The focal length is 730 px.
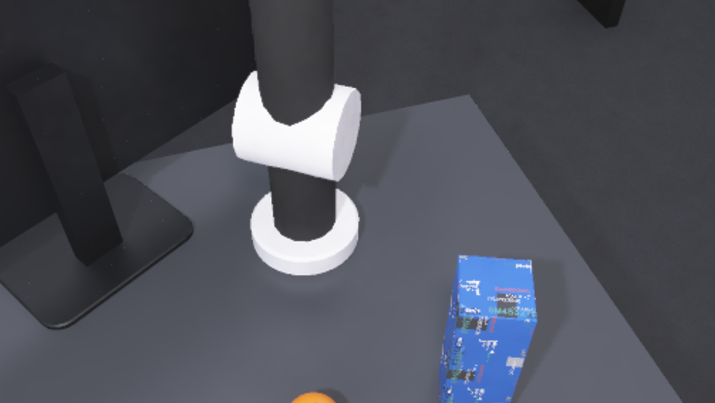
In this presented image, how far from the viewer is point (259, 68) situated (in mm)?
744

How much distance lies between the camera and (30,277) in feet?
2.964

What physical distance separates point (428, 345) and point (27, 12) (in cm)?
55.6

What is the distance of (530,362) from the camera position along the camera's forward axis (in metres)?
0.839

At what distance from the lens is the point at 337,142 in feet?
2.562

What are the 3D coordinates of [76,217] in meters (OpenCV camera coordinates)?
(-0.330, 0.019, 0.859)

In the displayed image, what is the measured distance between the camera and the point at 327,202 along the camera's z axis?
0.884m

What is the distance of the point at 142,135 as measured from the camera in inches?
35.96

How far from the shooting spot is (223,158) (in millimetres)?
1067

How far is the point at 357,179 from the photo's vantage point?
1040 millimetres

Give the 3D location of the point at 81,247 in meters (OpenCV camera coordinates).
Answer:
(-0.335, 0.056, 0.891)

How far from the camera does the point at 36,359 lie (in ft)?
2.744

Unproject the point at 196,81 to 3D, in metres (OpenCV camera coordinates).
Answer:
(-0.207, -0.155, 0.940)
